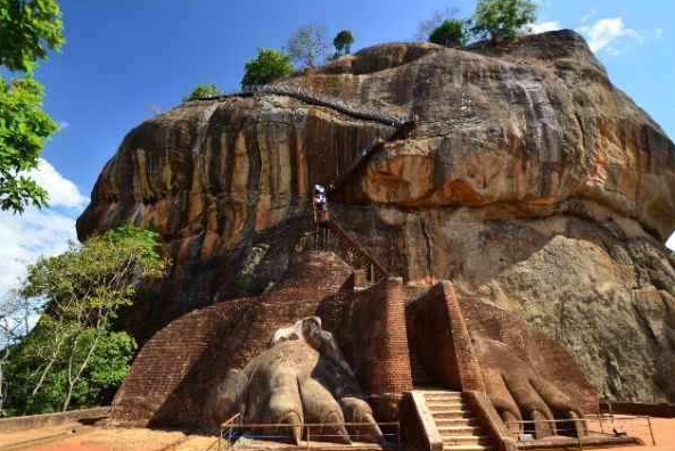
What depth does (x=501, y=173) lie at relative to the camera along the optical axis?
71.7ft

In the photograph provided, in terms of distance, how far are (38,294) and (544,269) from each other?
21.2 meters

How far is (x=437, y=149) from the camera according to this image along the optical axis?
21.6 m

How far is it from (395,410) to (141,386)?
7534 mm

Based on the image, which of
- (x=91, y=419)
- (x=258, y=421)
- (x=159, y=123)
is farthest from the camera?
(x=159, y=123)

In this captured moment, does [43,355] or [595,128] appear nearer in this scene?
[43,355]

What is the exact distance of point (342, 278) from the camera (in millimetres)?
13747

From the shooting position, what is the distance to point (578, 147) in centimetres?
2235

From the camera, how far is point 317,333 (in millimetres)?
10877

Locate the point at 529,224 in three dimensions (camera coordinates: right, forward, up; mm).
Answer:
(9697, 22761, 37)

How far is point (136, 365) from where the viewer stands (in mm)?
12815

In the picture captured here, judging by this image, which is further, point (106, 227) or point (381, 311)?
point (106, 227)

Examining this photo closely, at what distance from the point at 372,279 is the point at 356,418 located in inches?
329

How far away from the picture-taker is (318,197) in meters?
18.6

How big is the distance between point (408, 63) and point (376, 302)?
22887 millimetres

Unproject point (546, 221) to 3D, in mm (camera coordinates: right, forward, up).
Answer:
(10659, 22970, 211)

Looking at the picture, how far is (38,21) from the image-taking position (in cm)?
575

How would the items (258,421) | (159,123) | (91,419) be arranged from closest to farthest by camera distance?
(258,421) → (91,419) → (159,123)

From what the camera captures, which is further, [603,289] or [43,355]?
[603,289]

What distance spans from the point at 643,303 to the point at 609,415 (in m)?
9.75

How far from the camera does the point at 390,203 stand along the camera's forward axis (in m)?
22.3

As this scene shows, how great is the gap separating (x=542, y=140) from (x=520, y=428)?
16.7 meters

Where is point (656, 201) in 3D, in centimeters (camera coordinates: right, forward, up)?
(1752, 2475, 135)
